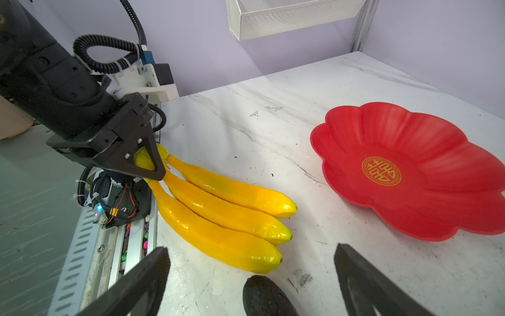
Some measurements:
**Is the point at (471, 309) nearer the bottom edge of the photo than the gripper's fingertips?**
Yes.

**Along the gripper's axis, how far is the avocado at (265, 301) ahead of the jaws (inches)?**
Around 1.4 inches.

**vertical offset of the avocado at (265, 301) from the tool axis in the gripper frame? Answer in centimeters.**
Down 11.9 centimeters.

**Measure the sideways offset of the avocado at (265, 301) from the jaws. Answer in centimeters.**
Right 1.8 centimeters.

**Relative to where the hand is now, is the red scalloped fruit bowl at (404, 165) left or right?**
Right.

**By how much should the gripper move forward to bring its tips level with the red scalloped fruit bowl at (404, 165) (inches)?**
Around 8.2 inches.

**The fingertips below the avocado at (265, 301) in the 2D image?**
No.

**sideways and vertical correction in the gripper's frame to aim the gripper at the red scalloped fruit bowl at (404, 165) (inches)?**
Right 11.0 inches, down 2.9 inches.

